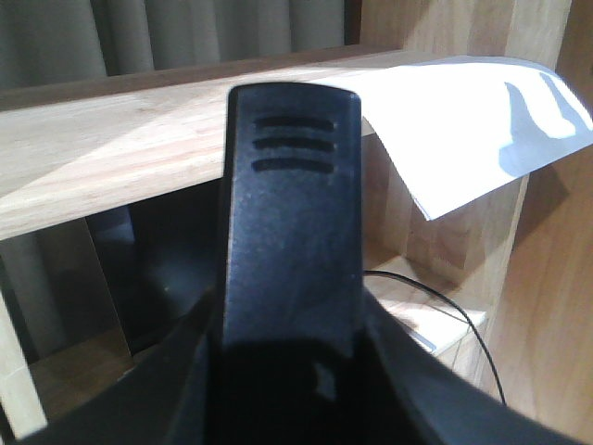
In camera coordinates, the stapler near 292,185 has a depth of 9.7 cm.
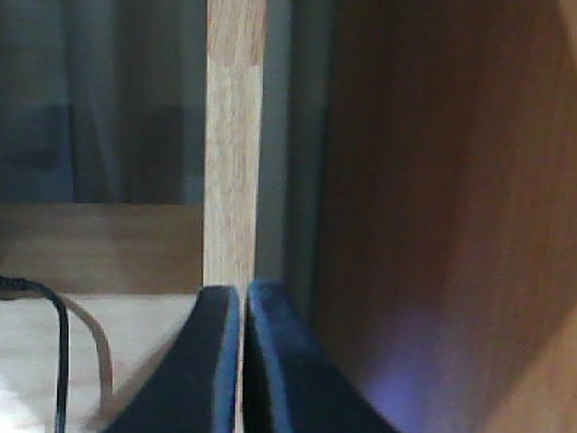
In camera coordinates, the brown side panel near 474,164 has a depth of 41.4 cm.
